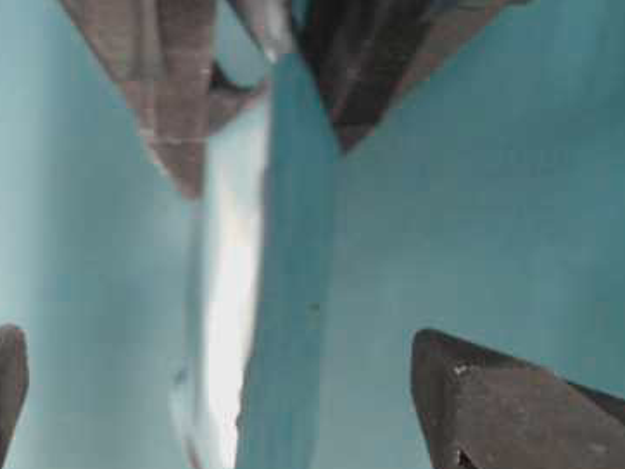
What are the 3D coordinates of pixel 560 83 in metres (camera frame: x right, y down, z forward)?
(0.063, -0.038, 0.295)

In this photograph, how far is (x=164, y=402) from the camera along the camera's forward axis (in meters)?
0.319

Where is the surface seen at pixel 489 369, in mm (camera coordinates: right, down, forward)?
(20, 15, 128)

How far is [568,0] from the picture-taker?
0.287 meters

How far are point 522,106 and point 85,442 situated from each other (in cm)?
15.4

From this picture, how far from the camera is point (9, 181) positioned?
0.291 metres

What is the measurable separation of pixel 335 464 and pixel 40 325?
0.096m

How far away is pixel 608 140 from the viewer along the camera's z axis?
0.301 meters

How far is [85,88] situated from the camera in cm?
28.5

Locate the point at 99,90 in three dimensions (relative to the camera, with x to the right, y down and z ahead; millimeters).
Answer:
(-54, -37, 285)

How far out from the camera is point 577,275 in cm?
31.4

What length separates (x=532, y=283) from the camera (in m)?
0.314

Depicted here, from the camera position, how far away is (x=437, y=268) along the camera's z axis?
1.018 ft

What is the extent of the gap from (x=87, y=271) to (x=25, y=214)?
2.3 cm

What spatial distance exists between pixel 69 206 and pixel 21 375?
15.1 cm

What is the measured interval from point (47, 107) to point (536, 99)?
0.125 m

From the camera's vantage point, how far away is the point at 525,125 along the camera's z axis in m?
0.298

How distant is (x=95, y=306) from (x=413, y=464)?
106mm
